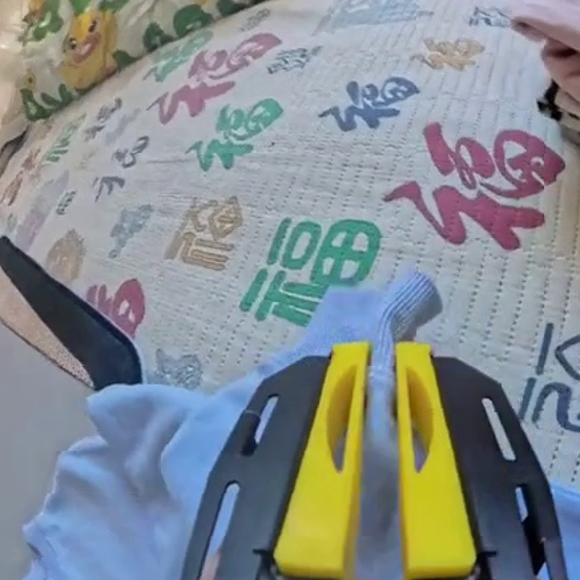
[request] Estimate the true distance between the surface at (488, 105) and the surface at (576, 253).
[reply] Somewhere around 18.7 cm.
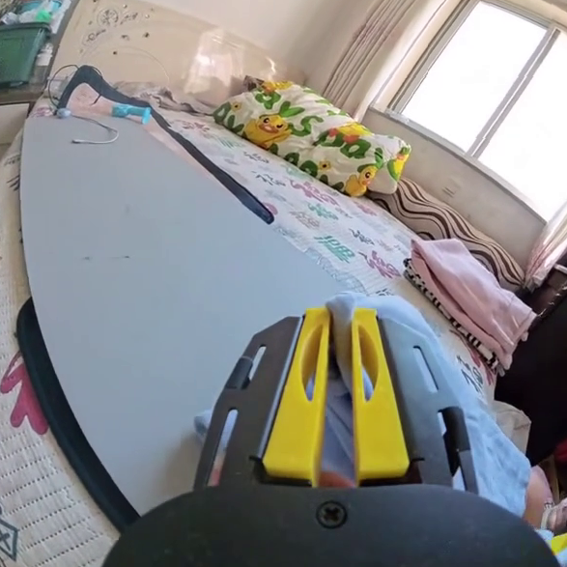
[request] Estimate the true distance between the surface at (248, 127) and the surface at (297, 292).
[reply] Somewhere around 144.8 cm.
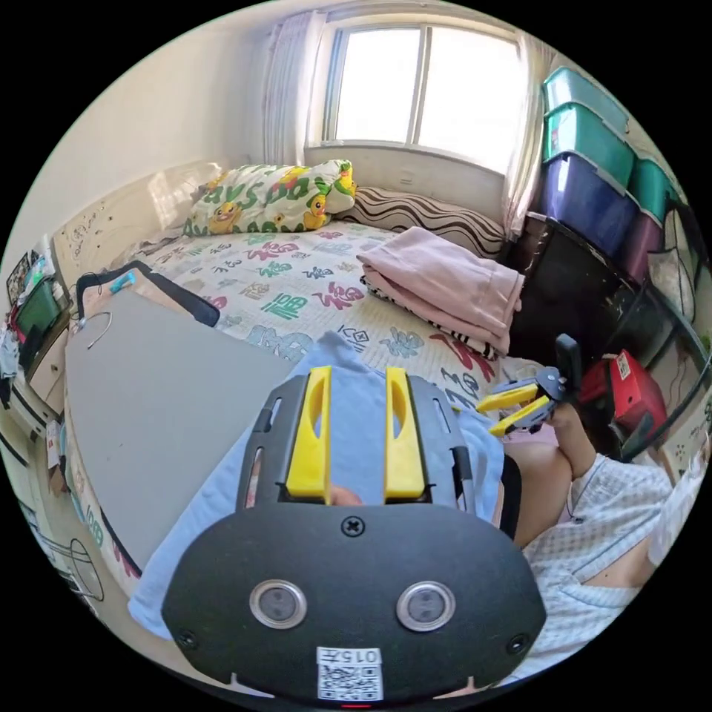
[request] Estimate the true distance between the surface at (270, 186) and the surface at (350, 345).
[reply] Somewhere around 140.5 cm.
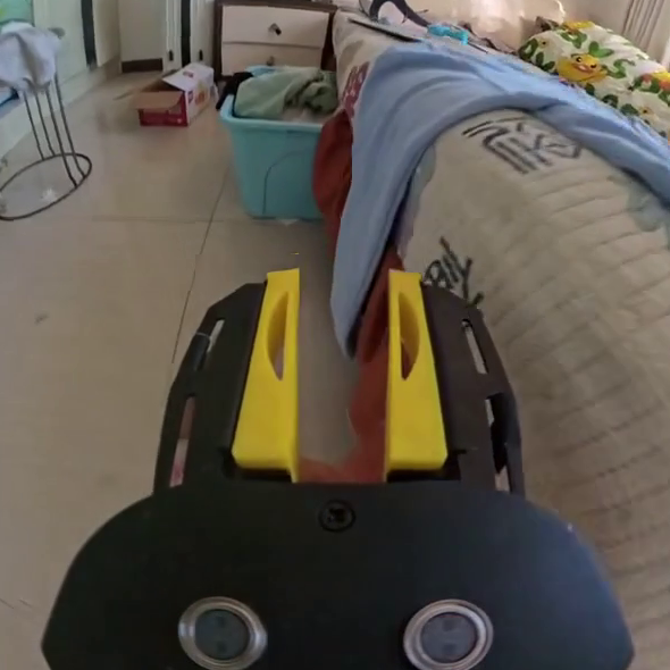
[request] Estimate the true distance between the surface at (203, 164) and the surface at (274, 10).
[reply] Somewhere around 101.9 cm.
